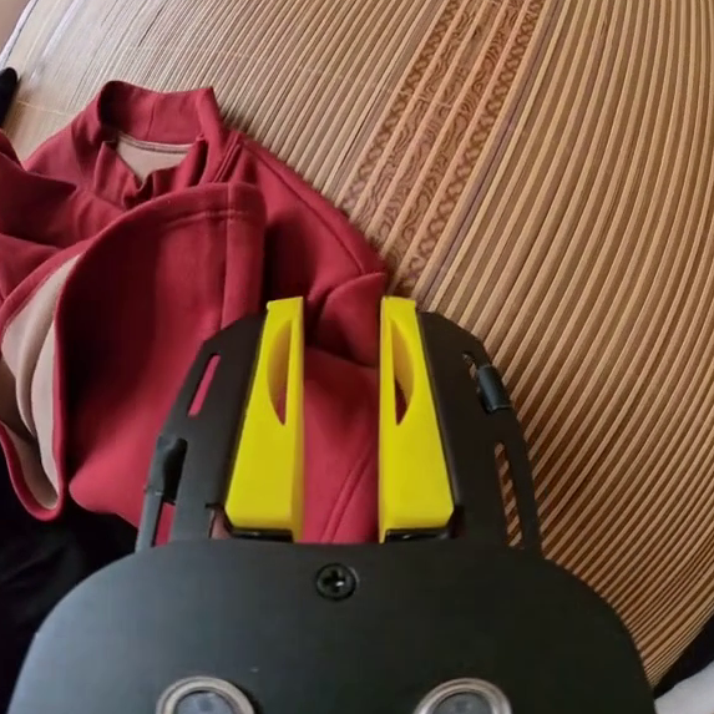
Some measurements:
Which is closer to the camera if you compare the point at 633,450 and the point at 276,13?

the point at 633,450

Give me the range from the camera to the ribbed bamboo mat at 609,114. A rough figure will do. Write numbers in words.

eleven centimetres

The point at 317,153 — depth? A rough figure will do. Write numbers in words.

sixteen centimetres

